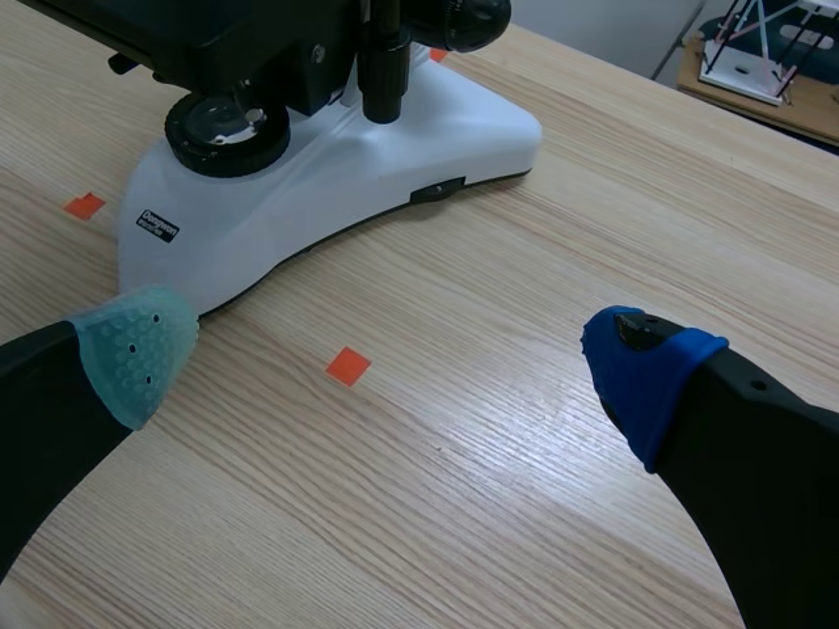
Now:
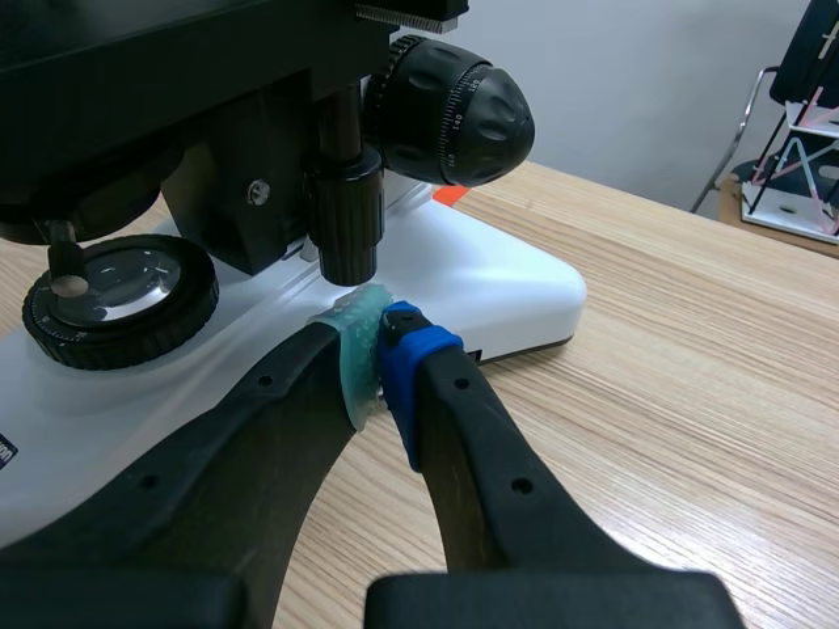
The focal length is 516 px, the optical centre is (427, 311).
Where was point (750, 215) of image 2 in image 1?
[706, 75]
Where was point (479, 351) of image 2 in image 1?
[463, 178]
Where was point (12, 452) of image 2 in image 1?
[176, 230]
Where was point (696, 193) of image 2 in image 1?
[663, 52]
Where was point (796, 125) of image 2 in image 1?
out of view
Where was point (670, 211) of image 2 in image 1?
[622, 73]
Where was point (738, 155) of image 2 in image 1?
[705, 13]
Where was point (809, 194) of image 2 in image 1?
[761, 55]
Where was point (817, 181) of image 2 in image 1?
[771, 42]
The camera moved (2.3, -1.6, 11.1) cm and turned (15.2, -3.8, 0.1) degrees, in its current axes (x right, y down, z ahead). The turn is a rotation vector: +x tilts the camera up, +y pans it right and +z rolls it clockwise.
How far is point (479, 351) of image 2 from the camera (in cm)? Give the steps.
Match in image 1: (463, 178)
Lens distortion: small
Without the rotation = (463, 178) rotated by (-15.2, 3.8, -0.1) degrees = (496, 317)
Shift in y = 317 − 351 = -34 px
Pixels from centre = 317 − 311 = 6 px
Depth = (focal length × move down − pixels from centre × move ahead) ÷ shift = (516 × (-1.6) − 6 × 11.1) ÷ (-34) = (-825.6 − 66.6) ÷ (-34) = -892.2 ÷ (-34) = 26.2 cm
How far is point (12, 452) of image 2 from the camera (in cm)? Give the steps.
Match in image 1: (176, 230)
Lens distortion: too large to triangulate
Depth by eye ≈ 16.8 cm
